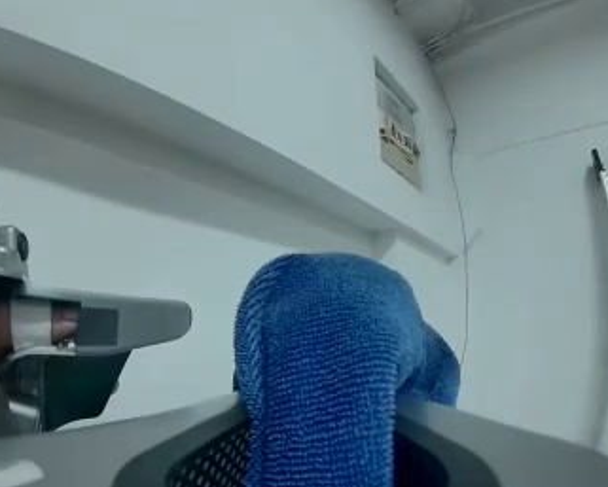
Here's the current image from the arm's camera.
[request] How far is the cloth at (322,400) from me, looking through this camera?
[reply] 0.070 m
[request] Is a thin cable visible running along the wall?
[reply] Yes, a thin cable runs down the wall on the right side of the scene.
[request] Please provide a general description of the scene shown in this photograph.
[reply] A blue textured cloth is draped over a grey object with a dark perforated section in the foreground, and part of a mechanical device is visible at the left edge. Behind them are pale walls with a long recessed ledge. A small rectangular opening and a thin hanging cable can be seen towards the upper right.
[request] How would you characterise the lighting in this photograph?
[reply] The lighting is soft and somewhat dim, with a cool tint.
